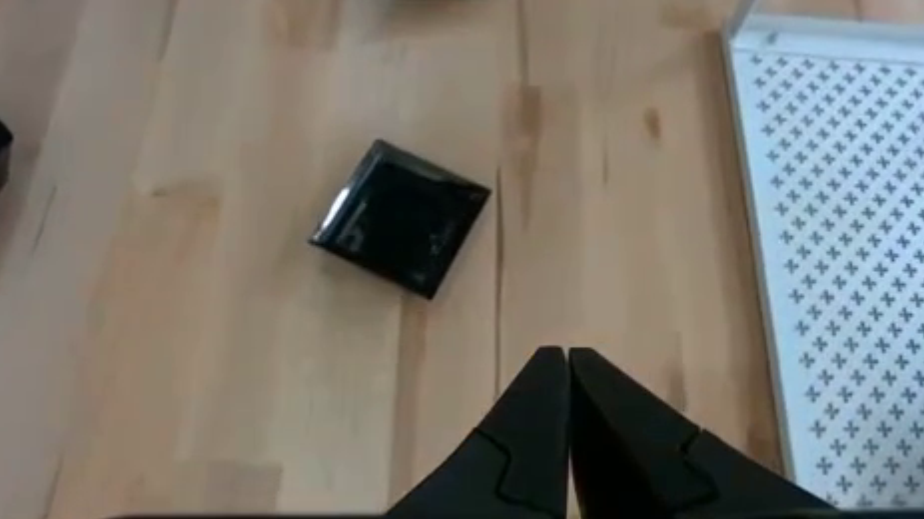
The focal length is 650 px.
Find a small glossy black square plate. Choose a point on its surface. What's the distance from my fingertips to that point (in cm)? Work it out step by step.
Where the fingertips would meet: at (580, 386), depth ≈ 10.9 cm
Small glossy black square plate: at (406, 208), depth ≈ 30.0 cm
Ahead = object depth − fingertip depth = 30.0 − 10.9 = 19.1 cm
Right of the fingertips ≈ -6.2 cm
Down from the fingertips ≈ -4.9 cm
Distance = √(ahead² + right² + down²) = √(19.1² + (-6.2)² + (-4.9)²) = 20.7 cm
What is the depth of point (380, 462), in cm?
27.0
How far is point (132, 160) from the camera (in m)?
0.311
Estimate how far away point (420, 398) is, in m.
0.282
